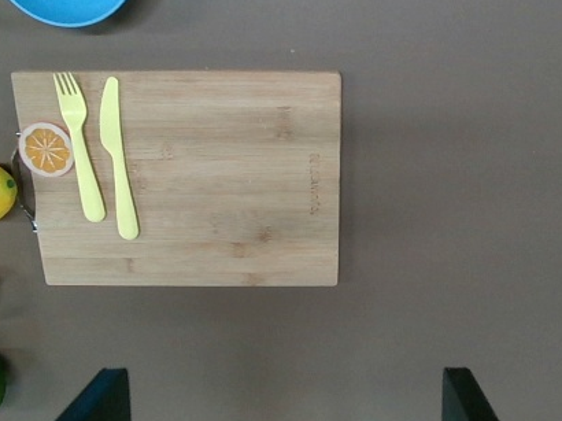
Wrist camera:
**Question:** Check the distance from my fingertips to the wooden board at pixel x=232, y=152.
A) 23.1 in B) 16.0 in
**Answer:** B) 16.0 in

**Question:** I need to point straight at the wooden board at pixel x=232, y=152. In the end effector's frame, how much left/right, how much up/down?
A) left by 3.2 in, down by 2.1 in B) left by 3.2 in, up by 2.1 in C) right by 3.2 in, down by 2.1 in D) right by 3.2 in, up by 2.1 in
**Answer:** B) left by 3.2 in, up by 2.1 in

